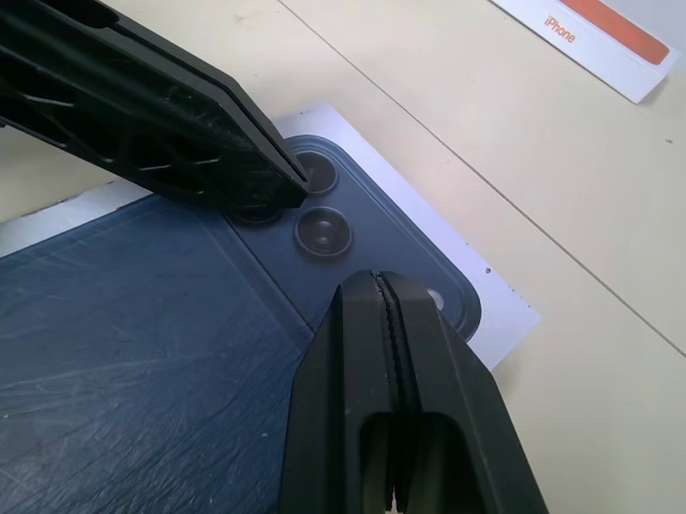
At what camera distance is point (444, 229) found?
127 mm

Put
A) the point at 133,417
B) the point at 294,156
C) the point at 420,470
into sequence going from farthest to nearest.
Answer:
the point at 294,156 > the point at 133,417 > the point at 420,470

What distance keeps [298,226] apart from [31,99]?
0.209 feet

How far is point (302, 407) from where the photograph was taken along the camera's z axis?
61mm

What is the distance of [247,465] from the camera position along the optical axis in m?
0.082

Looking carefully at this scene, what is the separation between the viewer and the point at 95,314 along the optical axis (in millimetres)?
92

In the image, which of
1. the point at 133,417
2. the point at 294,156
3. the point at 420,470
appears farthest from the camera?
the point at 294,156

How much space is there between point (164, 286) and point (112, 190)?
3.1 cm

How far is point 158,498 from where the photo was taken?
7.8 cm

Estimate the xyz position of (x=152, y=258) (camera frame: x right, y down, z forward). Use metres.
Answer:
(-0.044, 0.000, 0.101)

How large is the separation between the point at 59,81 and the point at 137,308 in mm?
48

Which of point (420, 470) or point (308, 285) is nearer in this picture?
point (420, 470)

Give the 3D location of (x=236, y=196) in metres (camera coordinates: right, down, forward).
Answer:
(-0.027, -0.016, 0.112)

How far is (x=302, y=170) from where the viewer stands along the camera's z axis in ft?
0.378

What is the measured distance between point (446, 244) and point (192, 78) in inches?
3.11

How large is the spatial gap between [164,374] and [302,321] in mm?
33

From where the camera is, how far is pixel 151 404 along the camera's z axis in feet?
0.279

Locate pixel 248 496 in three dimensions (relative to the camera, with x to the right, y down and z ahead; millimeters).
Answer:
(-17, 47, 81)

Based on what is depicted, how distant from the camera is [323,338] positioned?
0.236 feet

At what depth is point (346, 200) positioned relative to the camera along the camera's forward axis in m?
0.128

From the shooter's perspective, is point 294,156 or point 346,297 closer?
point 346,297
